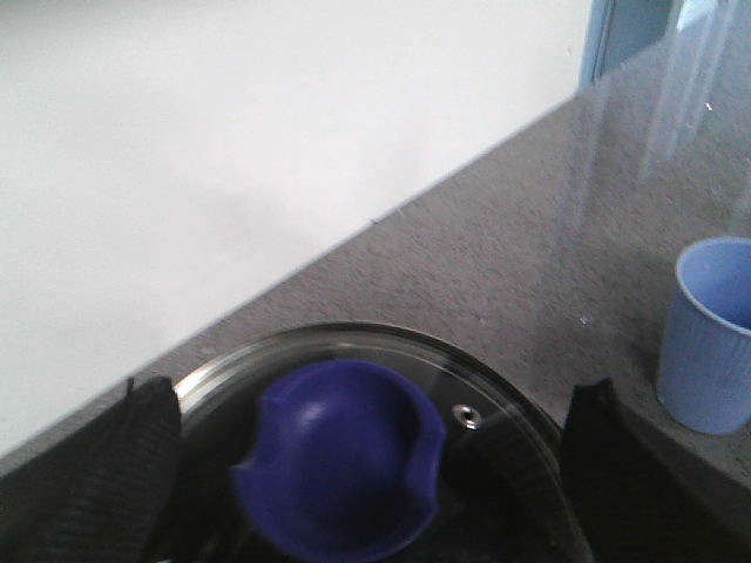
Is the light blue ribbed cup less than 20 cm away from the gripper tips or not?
nope
